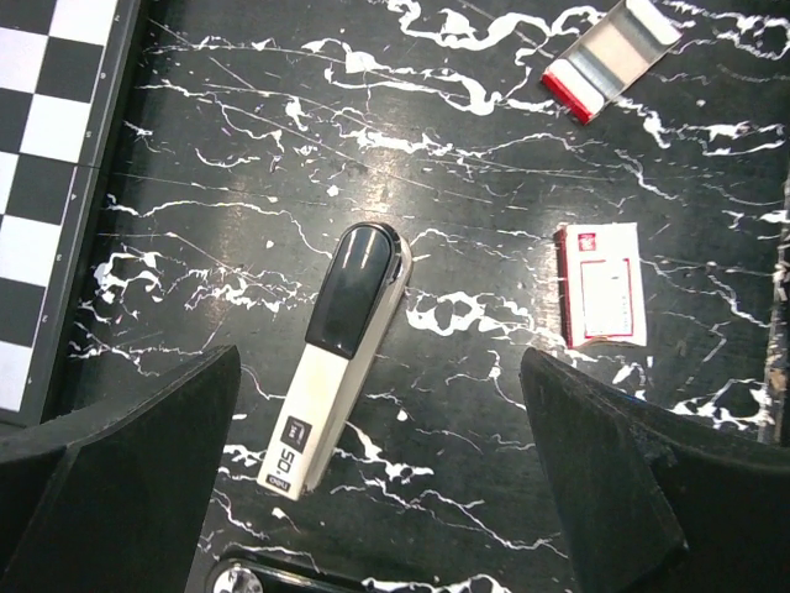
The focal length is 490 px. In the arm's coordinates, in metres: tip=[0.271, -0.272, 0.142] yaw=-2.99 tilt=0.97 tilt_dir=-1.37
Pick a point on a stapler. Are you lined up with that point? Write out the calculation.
Stapler: pixel (340, 358)
Spot straight below the gripper: (396, 352)
Gap right in the image ≈ -0.025 m
Gap up in the image ≈ -0.002 m
Image right, in the arm's axes = (cos(yaw), sin(yaw)) = (cos(-2.99), sin(-2.99)) = (-0.989, -0.151)
Image up, in the arm's axes = (-sin(yaw), cos(yaw)) = (0.151, -0.989)
Move = gap right × image right + gap up × image up = -0.025 × (-0.989, -0.151) + (-0.002) × (0.151, -0.989) = (0.024, 0.006) m
Goal = tip + move = (0.271, -0.272) + (0.024, 0.006) = (0.295, -0.266) m
Distance to move = √(0.024² + 0.006²) = 0.025 m
Lined up (within 0.02 m)? 0.025 ≥ 0.02, so no
